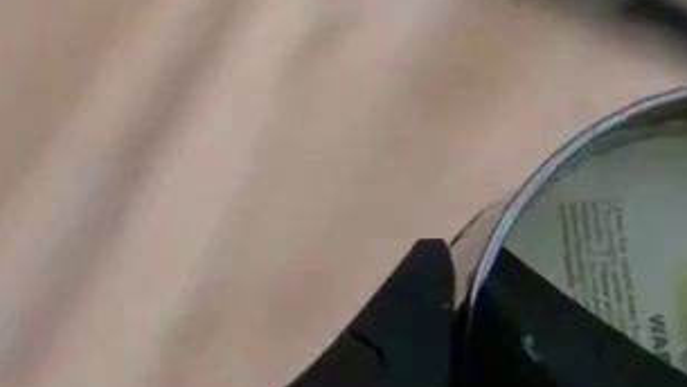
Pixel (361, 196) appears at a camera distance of 35 cm.
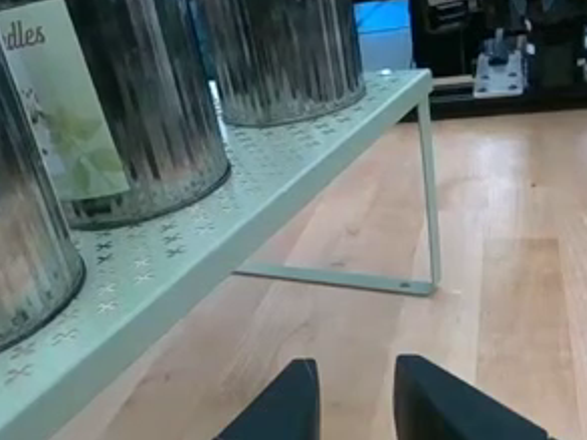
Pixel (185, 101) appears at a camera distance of 23 cm.
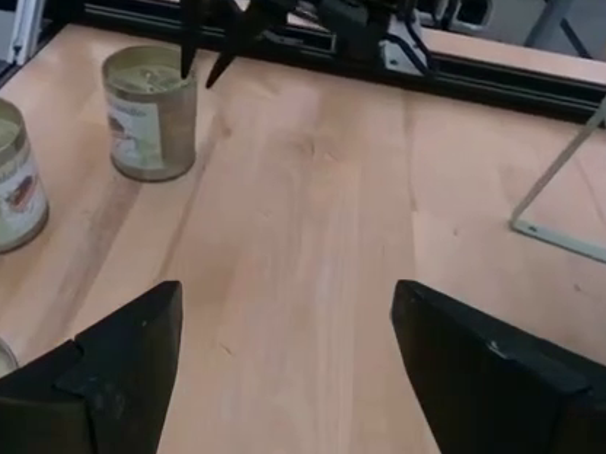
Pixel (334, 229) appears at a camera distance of 40 cm.
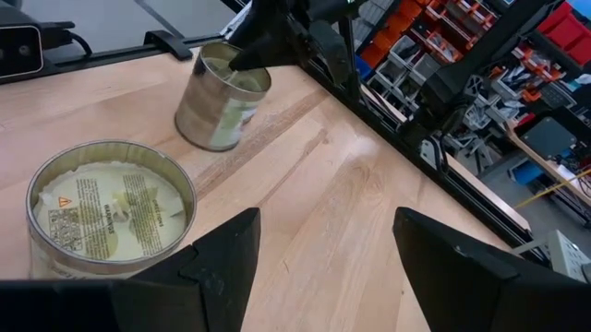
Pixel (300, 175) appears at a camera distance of 39 cm.
